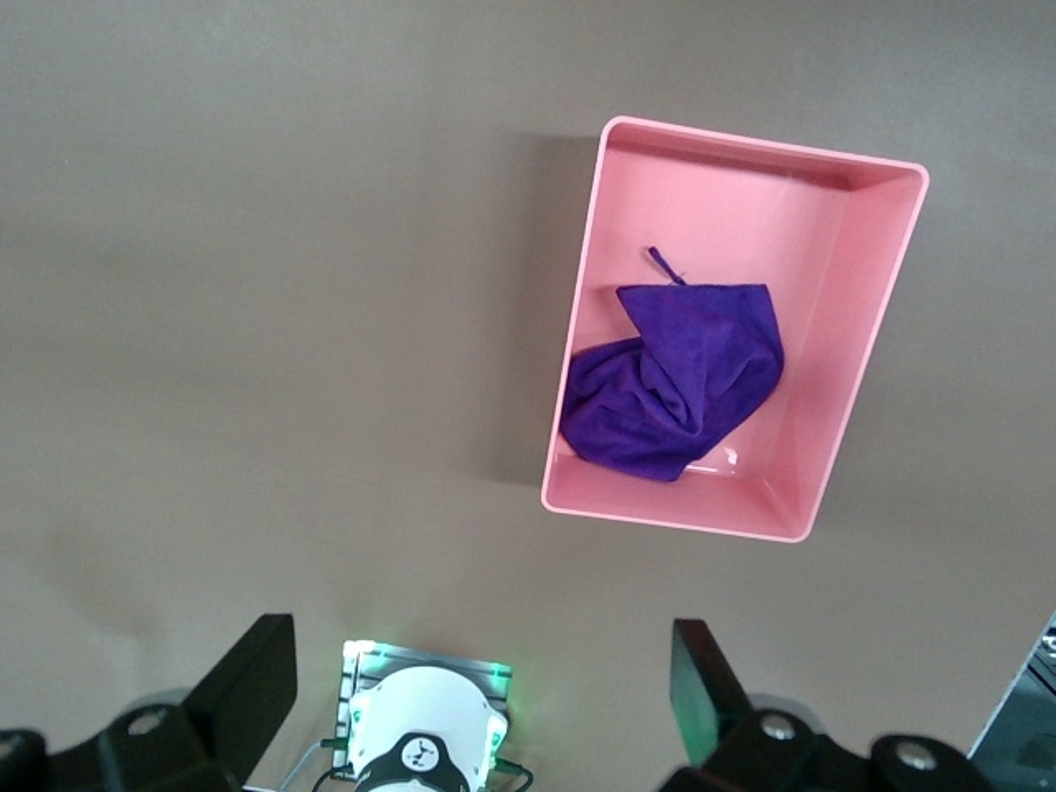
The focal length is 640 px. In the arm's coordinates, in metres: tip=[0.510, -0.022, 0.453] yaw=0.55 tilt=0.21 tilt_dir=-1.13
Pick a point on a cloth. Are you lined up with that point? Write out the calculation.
Cloth: pixel (669, 388)
Where the gripper would land: (526, 304)
Error right in the picture ≈ 0.124 m
Error up in the picture ≈ -0.063 m
Picture right, in the arm's axes = (cos(yaw), sin(yaw)) = (cos(0.55), sin(0.55)) = (0.853, 0.523)
Picture up, in the arm's axes = (-sin(yaw), cos(yaw)) = (-0.523, 0.853)
Move = error right · picture right + error up · picture up = 0.124 · (0.853, 0.523) + (-0.063) · (-0.523, 0.853) = (0.139, 0.011) m
Target = tip + move = (0.510, -0.022) + (0.139, 0.011) = (0.649, -0.011) m
Distance to move = √(0.139² + 0.011²) = 0.139 m
Lined up (within 0.02 m)? 0.139 ≥ 0.02, so no
